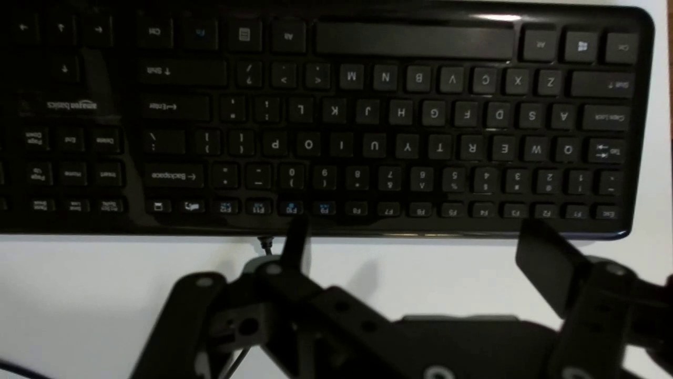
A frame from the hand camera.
- How long would a straight line from the keyboard at (x=389, y=129) to pixel (x=659, y=347) be?
- My estimate is 150 mm.
- Is the keyboard at (x=389, y=129) further back in the scene than pixel (x=401, y=288)? True or false?
- False
- Need to know the nearer one: pixel (x=565, y=56) or pixel (x=659, y=347).
- Closer: pixel (x=659, y=347)
- Not the pixel distance, the real one: how far is pixel (x=382, y=23) from pixel (x=401, y=288)?
- I'd say 166 mm.
- Pixel (x=215, y=255) is how far from the camera?
- About 252 mm from the camera.
